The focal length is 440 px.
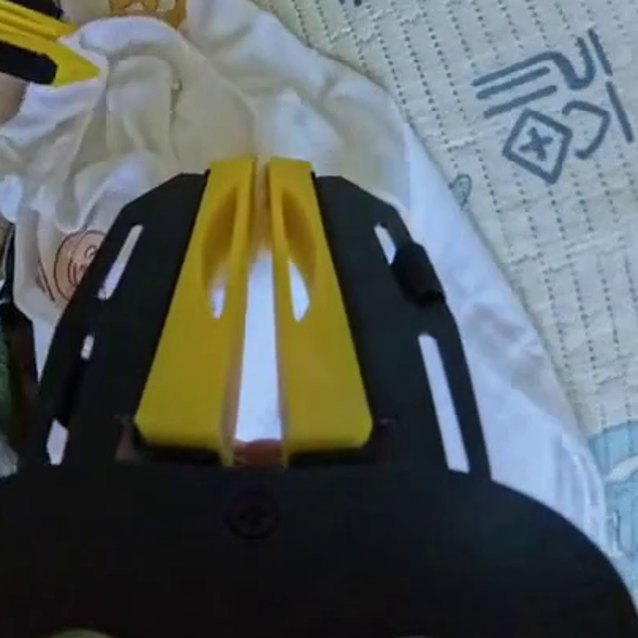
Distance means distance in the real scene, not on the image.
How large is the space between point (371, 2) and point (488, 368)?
17.9cm

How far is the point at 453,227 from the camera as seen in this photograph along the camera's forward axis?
0.191 metres

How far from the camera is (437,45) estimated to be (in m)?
0.172

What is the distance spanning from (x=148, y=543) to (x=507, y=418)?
18.6cm

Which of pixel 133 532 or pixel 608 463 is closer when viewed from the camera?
pixel 133 532

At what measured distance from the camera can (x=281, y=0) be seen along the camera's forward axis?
0.188m

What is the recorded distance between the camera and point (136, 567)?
0.048m

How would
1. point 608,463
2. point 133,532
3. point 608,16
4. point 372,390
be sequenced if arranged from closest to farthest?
point 133,532 < point 372,390 < point 608,16 < point 608,463

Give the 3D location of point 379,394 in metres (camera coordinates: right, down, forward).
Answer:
(0.009, 0.012, 0.072)

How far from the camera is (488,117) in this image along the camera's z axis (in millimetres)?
175

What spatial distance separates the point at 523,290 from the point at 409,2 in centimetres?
14.2

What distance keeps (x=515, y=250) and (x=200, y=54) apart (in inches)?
7.18

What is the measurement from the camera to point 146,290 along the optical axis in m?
0.079

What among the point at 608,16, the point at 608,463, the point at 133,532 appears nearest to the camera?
the point at 133,532

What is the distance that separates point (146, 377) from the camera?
0.069 m

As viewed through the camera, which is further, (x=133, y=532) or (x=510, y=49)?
(x=510, y=49)

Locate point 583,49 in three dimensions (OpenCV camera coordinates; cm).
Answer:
(12.1, -10.6, 15.3)

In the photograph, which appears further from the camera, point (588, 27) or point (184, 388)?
point (588, 27)

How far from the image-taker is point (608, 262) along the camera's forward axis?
17.5 cm

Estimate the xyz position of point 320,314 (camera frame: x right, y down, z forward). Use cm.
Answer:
(0.0, -0.1, 8.1)

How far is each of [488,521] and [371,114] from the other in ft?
0.573

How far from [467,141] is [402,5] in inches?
2.84

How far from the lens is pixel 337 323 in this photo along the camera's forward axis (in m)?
0.079
